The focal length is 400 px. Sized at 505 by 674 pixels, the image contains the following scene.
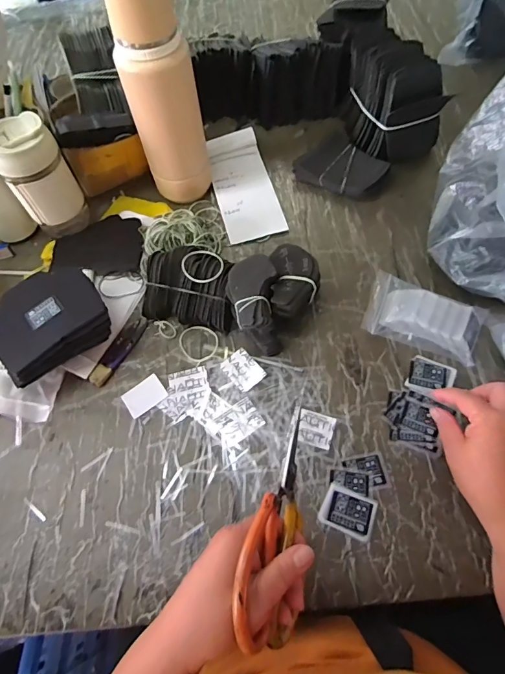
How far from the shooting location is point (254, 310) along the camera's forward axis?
1.472 feet

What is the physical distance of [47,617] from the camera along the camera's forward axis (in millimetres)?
376

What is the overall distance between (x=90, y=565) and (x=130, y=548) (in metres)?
0.041

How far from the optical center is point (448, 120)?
71.6cm

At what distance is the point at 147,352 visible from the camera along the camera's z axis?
50.9cm

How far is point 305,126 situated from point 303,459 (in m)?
0.575

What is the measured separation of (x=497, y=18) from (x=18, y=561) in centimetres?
107.0

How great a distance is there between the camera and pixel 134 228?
589 millimetres

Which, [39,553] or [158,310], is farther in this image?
[158,310]

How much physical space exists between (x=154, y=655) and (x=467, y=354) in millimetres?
421

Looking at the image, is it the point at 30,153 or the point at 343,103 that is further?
the point at 343,103

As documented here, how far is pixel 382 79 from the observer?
0.567 metres

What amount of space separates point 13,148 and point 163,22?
0.227 metres

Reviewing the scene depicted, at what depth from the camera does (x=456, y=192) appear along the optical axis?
1.719 feet

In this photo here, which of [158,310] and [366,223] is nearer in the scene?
[158,310]

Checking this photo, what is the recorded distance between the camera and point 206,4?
90.6 cm

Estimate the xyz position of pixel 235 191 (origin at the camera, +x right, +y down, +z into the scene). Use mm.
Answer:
(-26, -229, 626)

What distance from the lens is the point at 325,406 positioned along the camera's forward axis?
1.509 feet

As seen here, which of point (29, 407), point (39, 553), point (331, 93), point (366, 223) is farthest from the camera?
point (331, 93)

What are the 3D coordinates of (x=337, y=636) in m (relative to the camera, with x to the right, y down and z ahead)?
(0.079, 0.278, 0.369)

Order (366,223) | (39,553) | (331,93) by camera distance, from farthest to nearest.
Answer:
(331,93), (366,223), (39,553)

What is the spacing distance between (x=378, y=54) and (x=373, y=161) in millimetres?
138

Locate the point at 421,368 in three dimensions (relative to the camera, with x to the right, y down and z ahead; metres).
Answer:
(0.196, 0.036, 0.460)
